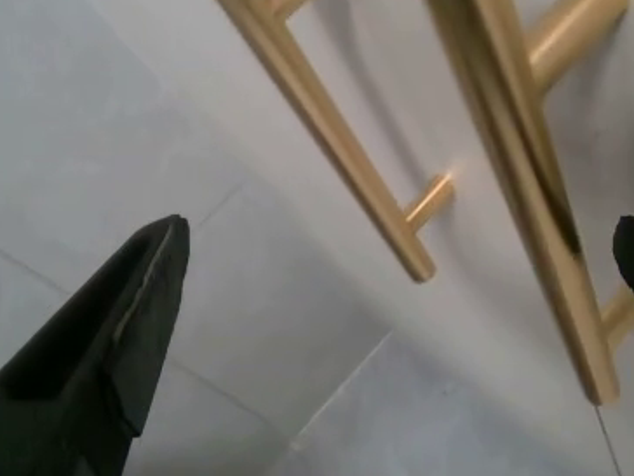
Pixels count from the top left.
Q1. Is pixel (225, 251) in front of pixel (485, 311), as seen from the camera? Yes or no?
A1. no

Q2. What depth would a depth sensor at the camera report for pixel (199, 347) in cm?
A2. around 69.0 cm

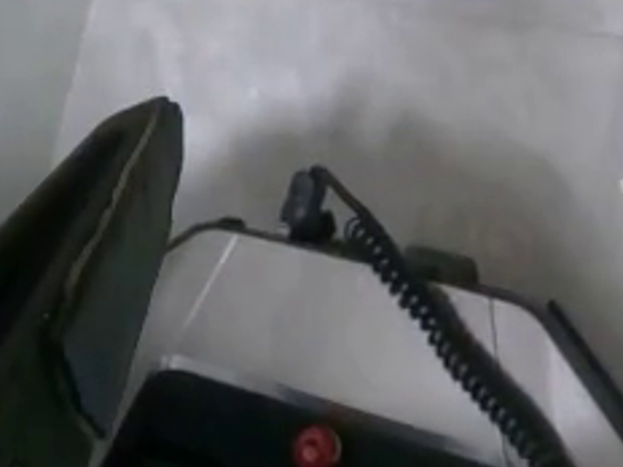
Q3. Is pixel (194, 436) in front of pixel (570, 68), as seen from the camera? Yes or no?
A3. yes

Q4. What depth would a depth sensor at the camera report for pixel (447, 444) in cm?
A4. around 51.7 cm

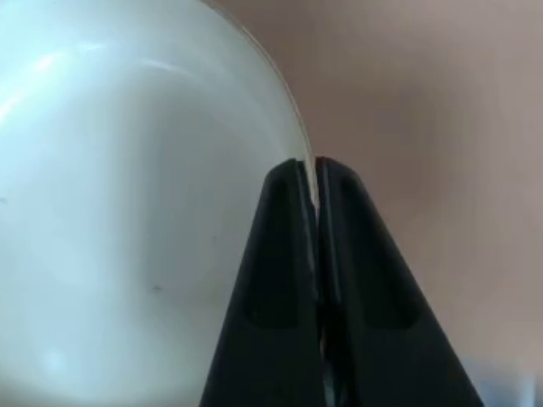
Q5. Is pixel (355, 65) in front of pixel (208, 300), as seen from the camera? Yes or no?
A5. no

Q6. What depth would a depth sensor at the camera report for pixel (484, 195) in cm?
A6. around 16.8 cm

